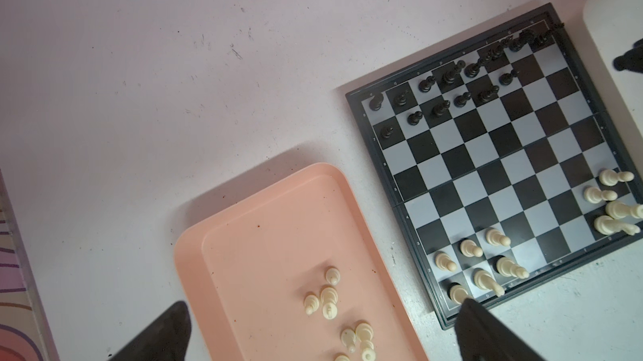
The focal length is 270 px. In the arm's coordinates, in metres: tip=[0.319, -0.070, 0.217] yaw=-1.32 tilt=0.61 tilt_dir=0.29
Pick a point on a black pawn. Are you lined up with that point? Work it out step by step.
Black pawn: pixel (376, 102)
Where the gripper would land, going straight down: (323, 244)
Gap right in the picture ≈ 0.057 m
Gap up in the picture ≈ 0.140 m
Picture right, in the arm's axes = (cos(yaw), sin(yaw)) = (cos(-1.32), sin(-1.32)) = (0.248, -0.969)
Picture up, in the arm's axes = (-sin(yaw), cos(yaw)) = (0.969, 0.248)
Move = gap right × picture right + gap up × picture up = 0.057 × (0.248, -0.969) + 0.140 × (0.969, 0.248) = (0.150, -0.021) m
Goal = tip + move = (0.319, -0.070) + (0.150, -0.021) = (0.469, -0.091) m
Distance to move = √(0.150² + (-0.021)²) = 0.151 m
Lined up (within 0.02 m)? 0.151 ≥ 0.02, so no
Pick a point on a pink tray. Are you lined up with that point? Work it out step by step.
Pink tray: pixel (253, 257)
Where the gripper would land, going straight down: (323, 244)
Gap right in the picture ≈ -0.079 m
Gap up in the picture ≈ -0.013 m
Picture right, in the arm's axes = (cos(yaw), sin(yaw)) = (cos(-1.32), sin(-1.32)) = (0.248, -0.969)
Picture up, in the arm's axes = (-sin(yaw), cos(yaw)) = (0.969, 0.248)
Move = gap right × picture right + gap up × picture up = -0.079 × (0.248, -0.969) + (-0.013) × (0.969, 0.248) = (-0.032, 0.073) m
Goal = tip + move = (0.319, -0.070) + (-0.032, 0.073) = (0.287, 0.003) m
Distance to move = √((-0.032)² + 0.073²) = 0.080 m
Lined up (within 0.02 m)? 0.080 ≥ 0.02, so no
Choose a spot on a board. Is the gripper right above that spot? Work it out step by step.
Board: pixel (499, 163)
Where the gripper would land, going straight down: (323, 244)
Gap right in the picture ≈ 0.186 m
Gap up in the picture ≈ 0.078 m
Picture right, in the arm's axes = (cos(yaw), sin(yaw)) = (cos(-1.32), sin(-1.32)) = (0.248, -0.969)
Picture up, in the arm's axes = (-sin(yaw), cos(yaw)) = (0.969, 0.248)
Move = gap right × picture right + gap up × picture up = 0.186 × (0.248, -0.969) + 0.078 × (0.969, 0.248) = (0.122, -0.161) m
Goal = tip + move = (0.319, -0.070) + (0.122, -0.161) = (0.441, -0.231) m
Distance to move = √(0.122² + (-0.161)²) = 0.202 m
Lined up (within 0.02 m)? 0.202 ≥ 0.02, so no
